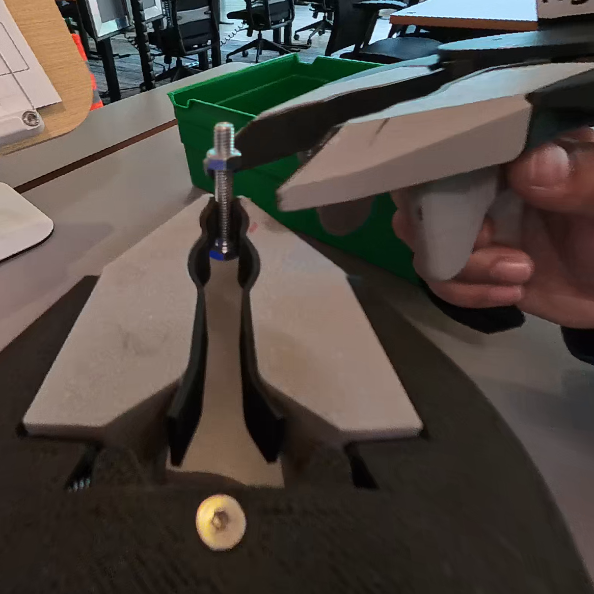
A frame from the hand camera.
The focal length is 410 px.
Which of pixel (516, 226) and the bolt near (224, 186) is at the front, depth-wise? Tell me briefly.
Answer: That's the bolt near (224, 186).
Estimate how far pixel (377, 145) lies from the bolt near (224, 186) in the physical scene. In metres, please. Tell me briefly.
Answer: 0.046 metres
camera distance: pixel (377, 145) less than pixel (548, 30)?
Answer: Yes.
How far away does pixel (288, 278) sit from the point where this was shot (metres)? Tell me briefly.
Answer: That's 0.096 metres.
